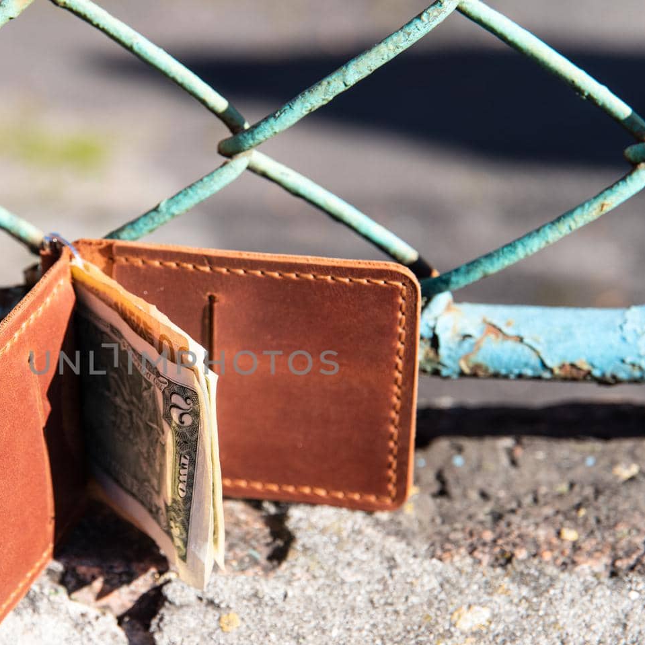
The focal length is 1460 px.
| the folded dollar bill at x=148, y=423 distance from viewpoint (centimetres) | 42.3 |
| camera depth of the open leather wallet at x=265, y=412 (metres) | 0.451 |
